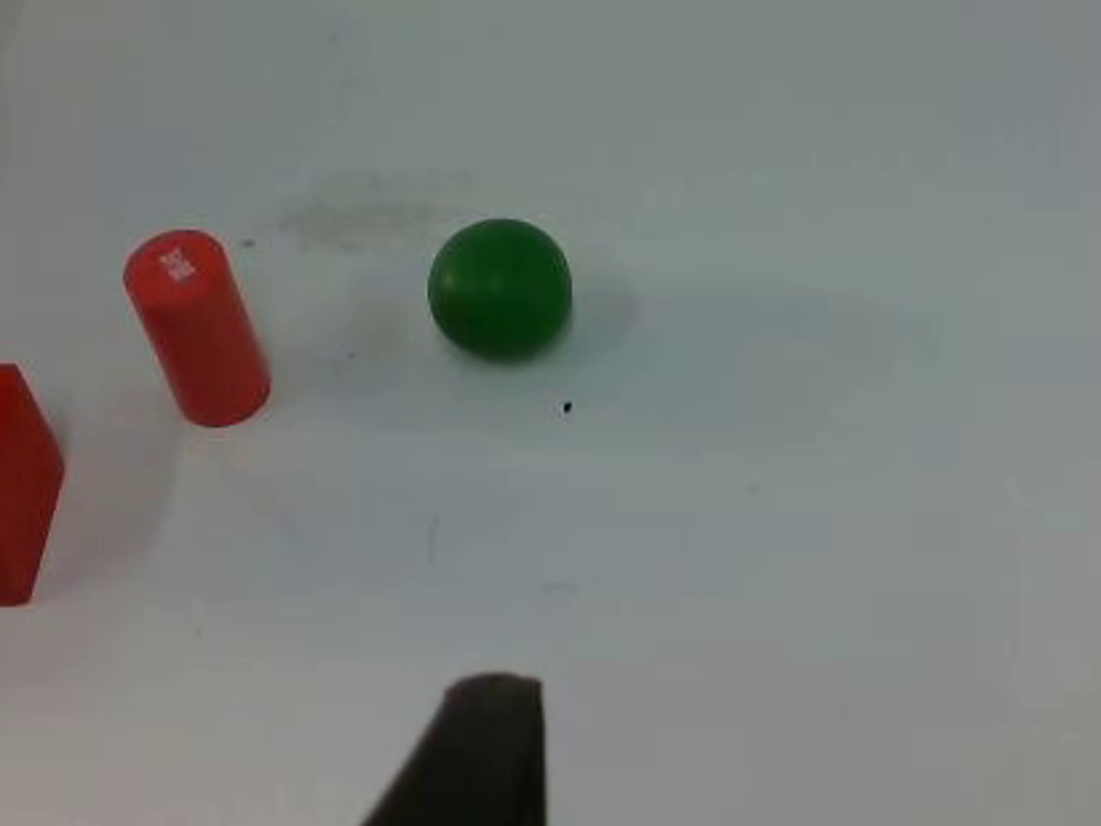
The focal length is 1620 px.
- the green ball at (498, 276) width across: 0.043 m
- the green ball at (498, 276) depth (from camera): 0.486 m
